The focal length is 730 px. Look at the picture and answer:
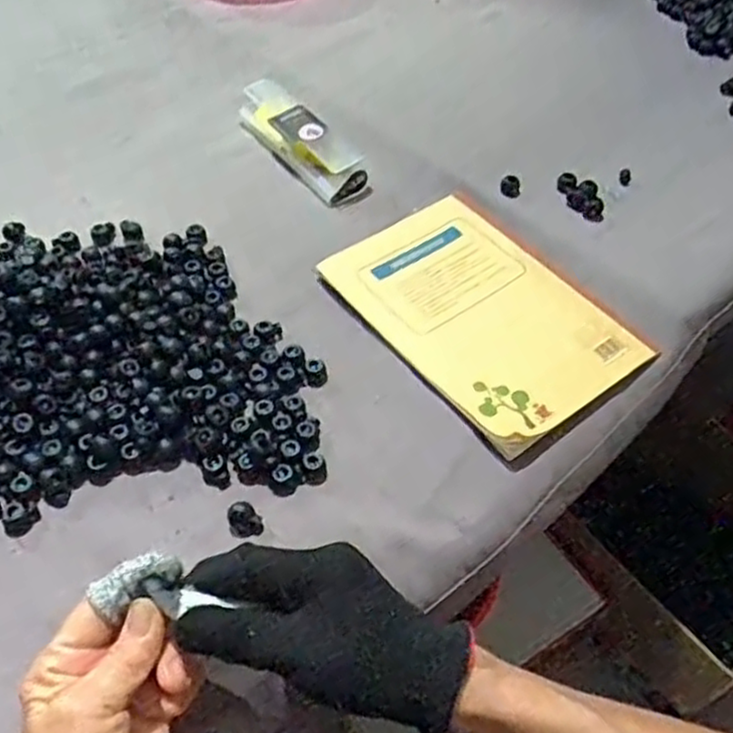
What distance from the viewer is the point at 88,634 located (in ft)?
1.084

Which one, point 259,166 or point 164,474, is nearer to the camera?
point 164,474

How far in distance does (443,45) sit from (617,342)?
18.42 inches

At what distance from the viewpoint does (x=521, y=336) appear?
0.510m

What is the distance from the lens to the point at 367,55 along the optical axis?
0.788 m

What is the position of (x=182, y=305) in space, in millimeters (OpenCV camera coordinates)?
(-128, -43, 508)

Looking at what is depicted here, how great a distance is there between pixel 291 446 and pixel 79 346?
0.521 feet

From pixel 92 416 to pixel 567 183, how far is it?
16.02 inches

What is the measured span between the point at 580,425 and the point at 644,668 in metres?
0.472

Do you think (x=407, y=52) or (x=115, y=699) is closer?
(x=115, y=699)

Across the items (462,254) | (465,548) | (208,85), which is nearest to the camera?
(465,548)

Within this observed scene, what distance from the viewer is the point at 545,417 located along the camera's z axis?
45.8 centimetres

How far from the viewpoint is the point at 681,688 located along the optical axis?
78.0 cm

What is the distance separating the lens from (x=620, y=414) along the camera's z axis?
476mm

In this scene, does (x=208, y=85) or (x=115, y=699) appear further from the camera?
(x=208, y=85)

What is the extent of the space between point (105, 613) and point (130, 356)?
18.9cm

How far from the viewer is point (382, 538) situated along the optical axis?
42.2cm

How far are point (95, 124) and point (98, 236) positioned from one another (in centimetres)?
17.3

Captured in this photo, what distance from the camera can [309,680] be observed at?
0.322 meters

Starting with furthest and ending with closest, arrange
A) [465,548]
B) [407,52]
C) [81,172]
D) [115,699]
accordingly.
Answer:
[407,52] > [81,172] > [465,548] > [115,699]

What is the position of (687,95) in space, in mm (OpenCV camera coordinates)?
(318, -268, 723)

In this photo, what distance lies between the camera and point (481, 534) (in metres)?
0.427

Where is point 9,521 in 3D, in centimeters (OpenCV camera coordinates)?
(-20.2, 8.8, 41.5)
